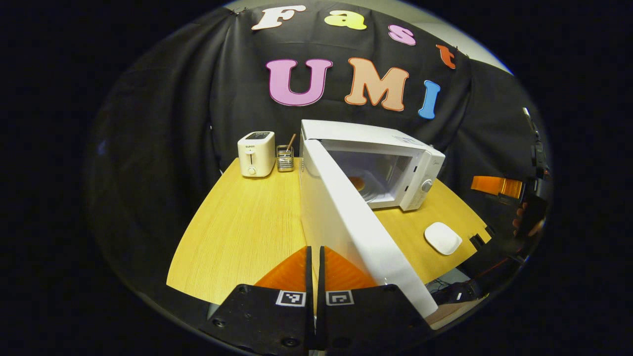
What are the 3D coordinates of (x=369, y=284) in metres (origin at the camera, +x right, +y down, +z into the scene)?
(0.035, 0.077, 0.079)

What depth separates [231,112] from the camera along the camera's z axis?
2.081 ft

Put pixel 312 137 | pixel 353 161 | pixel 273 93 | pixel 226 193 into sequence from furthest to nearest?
pixel 273 93, pixel 353 161, pixel 226 193, pixel 312 137

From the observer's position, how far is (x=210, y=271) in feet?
0.72

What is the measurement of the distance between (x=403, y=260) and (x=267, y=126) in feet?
2.60

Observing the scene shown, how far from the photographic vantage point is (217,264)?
24.3 centimetres

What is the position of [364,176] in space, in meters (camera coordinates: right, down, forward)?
(0.171, -0.019, 0.543)

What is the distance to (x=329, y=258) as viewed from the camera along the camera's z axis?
0.12m

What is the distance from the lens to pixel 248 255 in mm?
287

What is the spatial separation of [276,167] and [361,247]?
61.0cm

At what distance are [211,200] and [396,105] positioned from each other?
0.92m

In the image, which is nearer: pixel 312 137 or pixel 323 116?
pixel 312 137

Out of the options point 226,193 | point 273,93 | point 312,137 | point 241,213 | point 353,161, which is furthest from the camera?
point 273,93

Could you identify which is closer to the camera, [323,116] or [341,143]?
[341,143]

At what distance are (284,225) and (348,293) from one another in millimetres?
344

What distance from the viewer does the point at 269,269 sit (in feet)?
0.88

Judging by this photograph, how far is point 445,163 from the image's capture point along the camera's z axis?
0.86m

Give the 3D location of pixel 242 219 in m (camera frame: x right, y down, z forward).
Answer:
(-0.198, 0.116, 0.377)

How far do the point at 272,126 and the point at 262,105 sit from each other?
0.435 ft

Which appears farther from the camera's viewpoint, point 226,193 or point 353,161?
point 353,161

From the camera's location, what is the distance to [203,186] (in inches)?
26.78

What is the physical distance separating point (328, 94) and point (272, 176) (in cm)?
49.3

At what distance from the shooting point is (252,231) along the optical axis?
35.2cm
